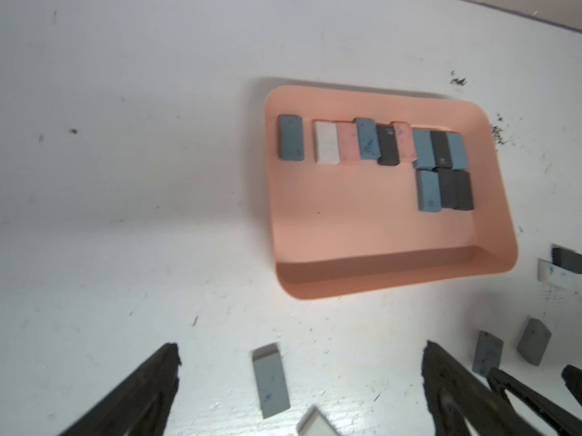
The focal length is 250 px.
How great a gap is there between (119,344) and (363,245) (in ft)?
0.78

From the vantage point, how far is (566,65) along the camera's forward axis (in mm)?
410

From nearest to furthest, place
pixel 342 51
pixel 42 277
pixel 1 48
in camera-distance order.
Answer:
1. pixel 42 277
2. pixel 1 48
3. pixel 342 51

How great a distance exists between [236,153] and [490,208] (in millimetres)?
297

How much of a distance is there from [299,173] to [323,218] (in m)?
0.05

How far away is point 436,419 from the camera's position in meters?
0.09

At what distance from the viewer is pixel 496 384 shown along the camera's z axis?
0.21m

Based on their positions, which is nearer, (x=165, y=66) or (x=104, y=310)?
(x=104, y=310)

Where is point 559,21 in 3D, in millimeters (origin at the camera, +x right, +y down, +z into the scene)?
(506, -347, 450)

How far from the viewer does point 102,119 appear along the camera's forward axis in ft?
0.77

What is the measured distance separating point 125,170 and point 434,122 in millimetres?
350

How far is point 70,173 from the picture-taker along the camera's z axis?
8.77 inches

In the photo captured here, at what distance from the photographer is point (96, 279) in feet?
0.70

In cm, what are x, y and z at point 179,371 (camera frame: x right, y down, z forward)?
(-9.3, 12.0, 21.6)

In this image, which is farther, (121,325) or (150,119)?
(150,119)

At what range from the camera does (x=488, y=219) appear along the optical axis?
0.956 feet

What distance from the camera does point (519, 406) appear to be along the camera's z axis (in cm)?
24.5

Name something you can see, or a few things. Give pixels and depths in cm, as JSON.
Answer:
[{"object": "loose grey eraser", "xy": [271, 381], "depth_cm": 22.1}, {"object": "storage box", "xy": [368, 242], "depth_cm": 27.1}]
